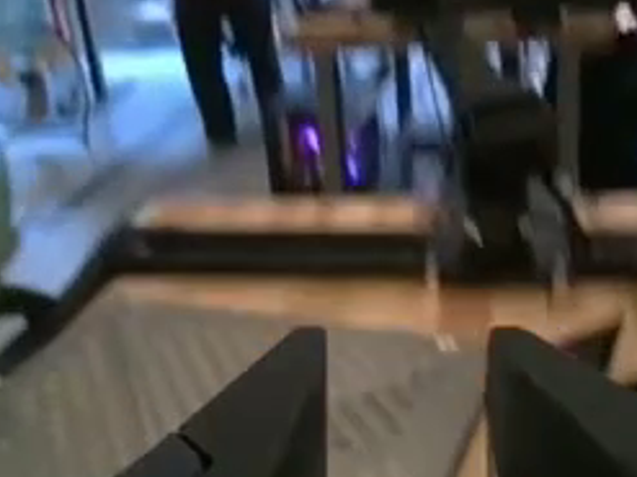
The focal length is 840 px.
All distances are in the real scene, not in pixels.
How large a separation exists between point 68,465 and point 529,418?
28.4 cm

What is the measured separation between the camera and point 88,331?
0.432m

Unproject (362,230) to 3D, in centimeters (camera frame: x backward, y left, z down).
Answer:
(-82.8, -4.4, -0.8)

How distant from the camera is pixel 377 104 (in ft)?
9.382

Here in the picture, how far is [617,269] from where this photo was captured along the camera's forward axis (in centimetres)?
70.1

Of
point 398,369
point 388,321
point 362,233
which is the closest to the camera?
point 398,369

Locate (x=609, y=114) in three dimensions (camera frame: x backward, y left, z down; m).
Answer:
(-2.131, -0.752, -0.319)

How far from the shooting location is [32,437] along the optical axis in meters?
0.353

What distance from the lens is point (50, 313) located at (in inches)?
27.68

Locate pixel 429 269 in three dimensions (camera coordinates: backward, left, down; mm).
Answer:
(-733, -97, 27)

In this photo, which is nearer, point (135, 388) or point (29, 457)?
point (29, 457)

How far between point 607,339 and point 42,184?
132.12 inches

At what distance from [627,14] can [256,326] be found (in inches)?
11.12

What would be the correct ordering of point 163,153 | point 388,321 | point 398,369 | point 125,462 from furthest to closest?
1. point 163,153
2. point 388,321
3. point 398,369
4. point 125,462

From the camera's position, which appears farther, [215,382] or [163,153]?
[163,153]

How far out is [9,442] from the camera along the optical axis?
35.3 cm

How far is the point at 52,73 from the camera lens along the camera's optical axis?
449.4 cm

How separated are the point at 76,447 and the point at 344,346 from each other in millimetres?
127

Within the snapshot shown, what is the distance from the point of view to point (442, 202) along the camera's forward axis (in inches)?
32.10

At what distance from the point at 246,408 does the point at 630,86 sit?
220.3 centimetres

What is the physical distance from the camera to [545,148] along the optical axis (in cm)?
67.5

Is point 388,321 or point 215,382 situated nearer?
point 215,382

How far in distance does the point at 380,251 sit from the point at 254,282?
4.75 inches
